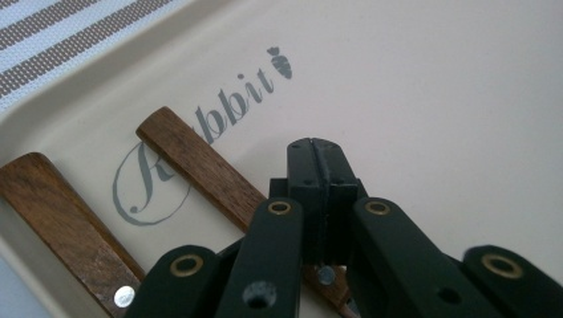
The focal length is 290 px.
Query: Please compute the straight-line distance between the spot at pixel 274,53 and the spot at pixel 377,247. In centimetres, please. Leave out the unit.
Result: 11.3
Query: depth of the spot at pixel 377,247
In centimetres, please. Leave out the unit.
Result: 6.0
Query: If I'm looking through this camera, how far away is the spot at pixel 314,32, in centimetres? Leave out the unit.
Result: 15.4
Query: Depth to the spot at pixel 360,115, please. In centimetres, please. Leave out the unit.
Result: 13.7
Query: is the spot at pixel 307,294 behind the spot at pixel 274,53 depth-wise
Reply YES or NO.
Result: NO
